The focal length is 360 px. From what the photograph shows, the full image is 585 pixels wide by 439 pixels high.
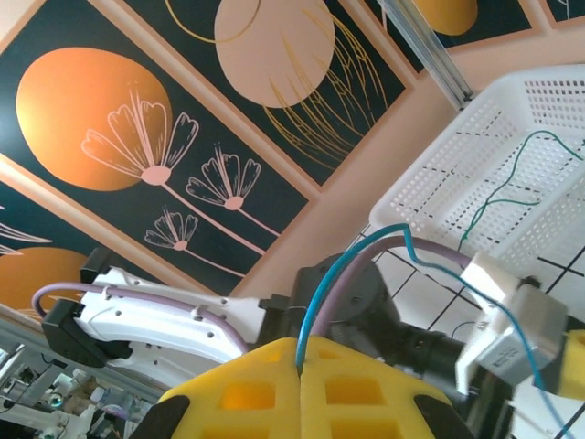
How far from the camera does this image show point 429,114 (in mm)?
880

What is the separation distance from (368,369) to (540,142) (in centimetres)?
67.2

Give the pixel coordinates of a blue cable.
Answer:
(366, 240)

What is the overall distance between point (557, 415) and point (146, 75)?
78.7cm

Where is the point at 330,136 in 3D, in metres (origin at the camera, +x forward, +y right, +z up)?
(0.822, 0.087, 0.197)

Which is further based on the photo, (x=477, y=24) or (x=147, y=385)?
(x=147, y=385)

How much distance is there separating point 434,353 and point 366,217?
0.62m

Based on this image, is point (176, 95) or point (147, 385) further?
point (147, 385)

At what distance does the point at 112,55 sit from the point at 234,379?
73.9 centimetres

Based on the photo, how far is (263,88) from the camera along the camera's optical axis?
748 mm

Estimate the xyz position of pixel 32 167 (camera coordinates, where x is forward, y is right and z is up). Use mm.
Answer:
(660, -480, 102)

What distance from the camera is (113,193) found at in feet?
2.35

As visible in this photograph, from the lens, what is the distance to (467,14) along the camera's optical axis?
2.239 feet

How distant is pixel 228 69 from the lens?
71.8 cm

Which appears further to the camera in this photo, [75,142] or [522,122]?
[75,142]

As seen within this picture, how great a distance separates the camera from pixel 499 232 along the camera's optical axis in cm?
54.5

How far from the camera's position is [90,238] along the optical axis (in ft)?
2.38

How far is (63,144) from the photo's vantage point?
0.67 metres
